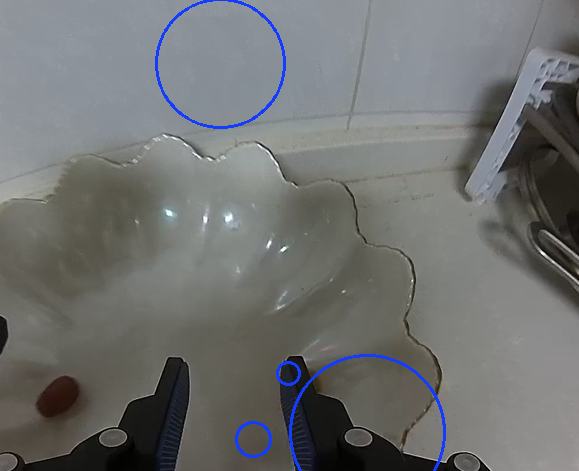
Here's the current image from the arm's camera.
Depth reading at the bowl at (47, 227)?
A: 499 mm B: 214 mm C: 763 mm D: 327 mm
B
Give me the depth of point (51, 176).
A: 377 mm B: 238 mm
B
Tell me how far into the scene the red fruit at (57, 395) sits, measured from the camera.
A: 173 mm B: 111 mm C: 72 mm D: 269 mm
A
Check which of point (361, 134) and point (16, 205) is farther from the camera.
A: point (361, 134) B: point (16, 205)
A
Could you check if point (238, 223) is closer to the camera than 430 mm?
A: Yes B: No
A
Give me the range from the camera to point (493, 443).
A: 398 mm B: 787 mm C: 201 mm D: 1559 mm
C
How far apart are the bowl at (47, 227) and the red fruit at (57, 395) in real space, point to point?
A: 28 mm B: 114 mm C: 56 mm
B
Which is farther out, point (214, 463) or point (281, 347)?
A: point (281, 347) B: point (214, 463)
A
